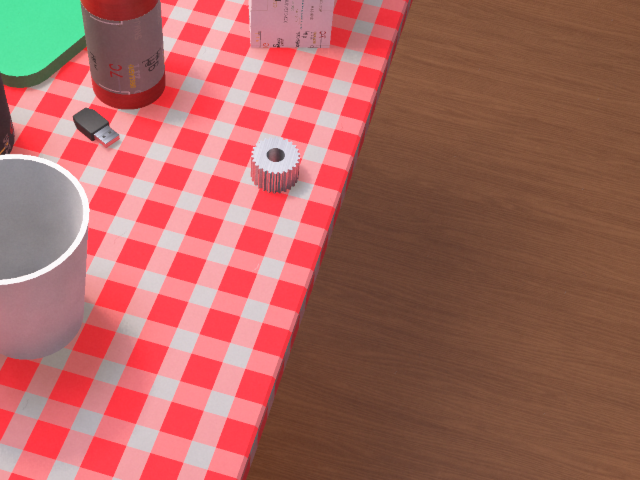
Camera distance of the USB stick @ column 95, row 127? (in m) 0.712 m
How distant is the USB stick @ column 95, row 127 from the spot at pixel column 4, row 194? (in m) 0.128 m
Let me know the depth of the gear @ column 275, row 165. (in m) 0.688 m
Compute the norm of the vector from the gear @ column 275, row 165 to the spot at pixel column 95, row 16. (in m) 0.146 m
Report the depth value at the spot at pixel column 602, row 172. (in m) 1.553 m
